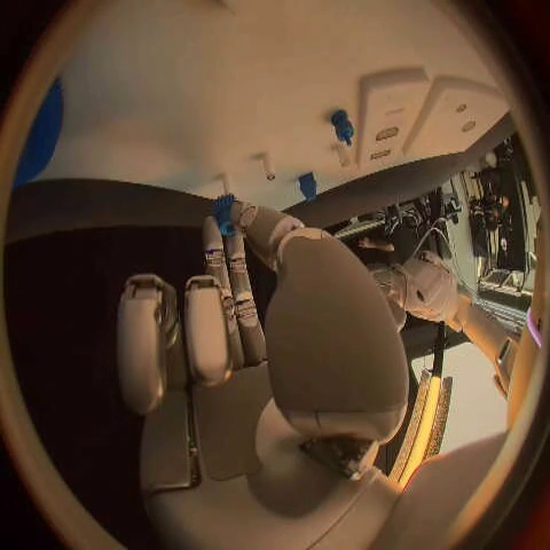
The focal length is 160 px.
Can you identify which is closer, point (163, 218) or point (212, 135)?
point (212, 135)

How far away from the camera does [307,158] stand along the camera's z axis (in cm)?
14.0

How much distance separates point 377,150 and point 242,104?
0.145 metres

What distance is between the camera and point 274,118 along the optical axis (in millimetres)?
84

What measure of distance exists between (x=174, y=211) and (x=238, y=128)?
0.438 feet

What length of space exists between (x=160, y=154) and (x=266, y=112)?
0.074 m

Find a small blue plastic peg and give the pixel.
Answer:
(224, 213)

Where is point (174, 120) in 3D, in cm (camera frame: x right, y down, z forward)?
(-5.4, -7.0, 6.1)

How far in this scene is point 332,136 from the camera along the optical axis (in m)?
0.112

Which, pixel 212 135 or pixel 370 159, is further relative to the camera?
pixel 370 159

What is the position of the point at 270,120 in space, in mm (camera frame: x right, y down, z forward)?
(0, -84, 85)

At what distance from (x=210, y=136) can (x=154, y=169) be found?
0.157 feet

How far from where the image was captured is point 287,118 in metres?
0.086

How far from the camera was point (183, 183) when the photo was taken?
11.8 centimetres

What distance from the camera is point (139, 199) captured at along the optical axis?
0.118m

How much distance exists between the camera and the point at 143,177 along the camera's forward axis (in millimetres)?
87

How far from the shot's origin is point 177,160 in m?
0.090

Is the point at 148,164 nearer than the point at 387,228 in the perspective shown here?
Yes
